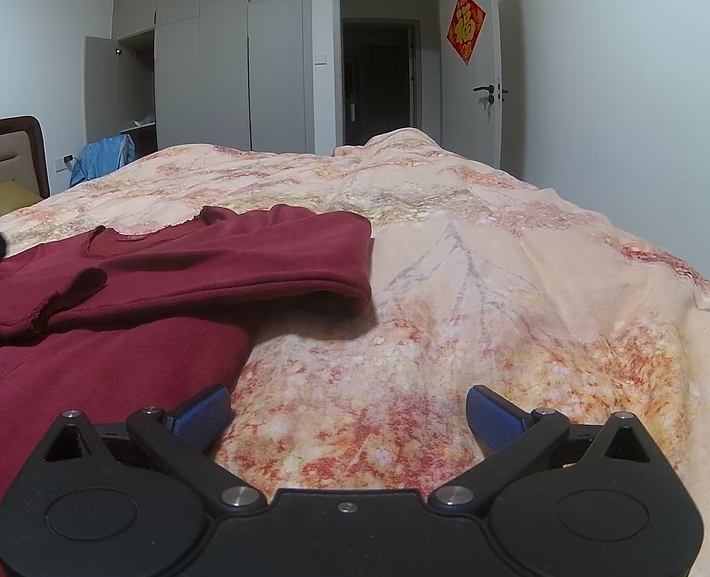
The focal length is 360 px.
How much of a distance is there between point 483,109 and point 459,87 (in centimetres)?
40.2

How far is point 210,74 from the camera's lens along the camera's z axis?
233.6 centimetres

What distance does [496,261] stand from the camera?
26.1cm

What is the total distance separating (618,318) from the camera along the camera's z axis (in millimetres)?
188

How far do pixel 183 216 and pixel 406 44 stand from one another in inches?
164.91

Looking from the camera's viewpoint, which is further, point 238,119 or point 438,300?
point 238,119

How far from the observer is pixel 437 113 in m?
3.439

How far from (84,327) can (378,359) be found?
18.0 cm

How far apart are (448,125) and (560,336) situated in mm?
2743

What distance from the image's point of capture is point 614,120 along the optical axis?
1.271m

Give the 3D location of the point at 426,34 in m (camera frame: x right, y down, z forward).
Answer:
(0.785, -2.768, 3.241)

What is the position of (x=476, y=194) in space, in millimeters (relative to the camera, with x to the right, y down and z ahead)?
(161, -125, 456)

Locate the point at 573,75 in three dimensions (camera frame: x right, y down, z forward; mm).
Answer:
(1199, -1178, 1494)

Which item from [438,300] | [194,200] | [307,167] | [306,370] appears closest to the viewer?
[306,370]

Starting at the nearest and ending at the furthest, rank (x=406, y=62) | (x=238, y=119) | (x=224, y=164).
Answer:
1. (x=224, y=164)
2. (x=238, y=119)
3. (x=406, y=62)

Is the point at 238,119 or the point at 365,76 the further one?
the point at 365,76

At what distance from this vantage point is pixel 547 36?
1.613m

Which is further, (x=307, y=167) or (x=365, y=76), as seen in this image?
(x=365, y=76)

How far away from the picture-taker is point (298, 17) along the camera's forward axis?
7.226 feet

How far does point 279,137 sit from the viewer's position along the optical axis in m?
2.597

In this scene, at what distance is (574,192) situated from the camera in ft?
5.591

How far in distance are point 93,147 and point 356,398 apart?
9.532 feet

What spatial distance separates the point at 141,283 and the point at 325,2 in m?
2.915
